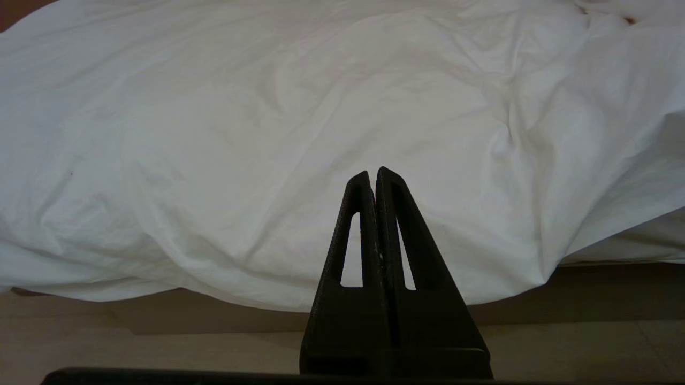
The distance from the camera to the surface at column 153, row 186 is 400 millimetres.
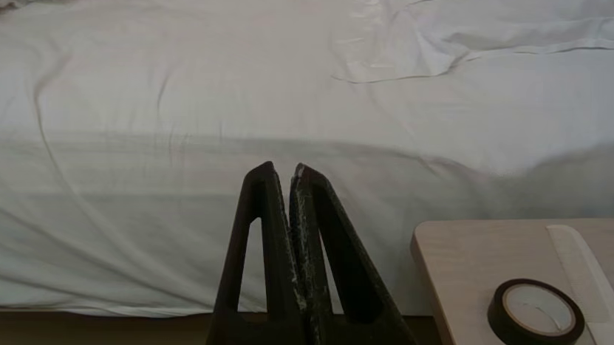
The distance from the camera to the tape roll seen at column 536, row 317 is 343 millimetres.
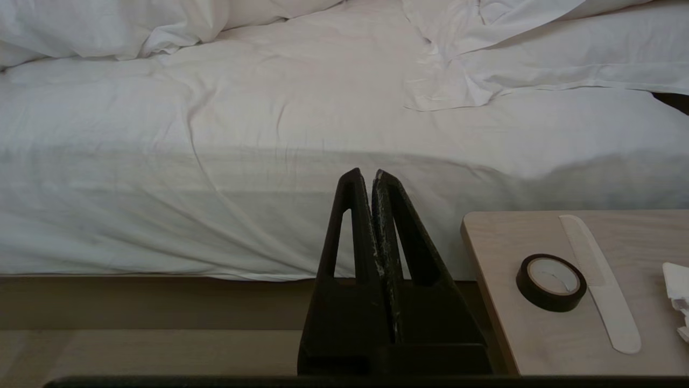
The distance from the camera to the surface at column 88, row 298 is 764 millimetres.
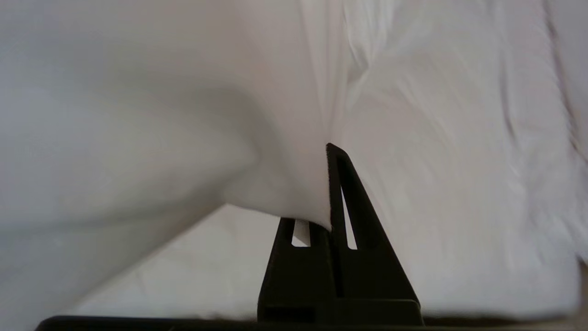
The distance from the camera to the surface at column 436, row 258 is 491 millimetres.
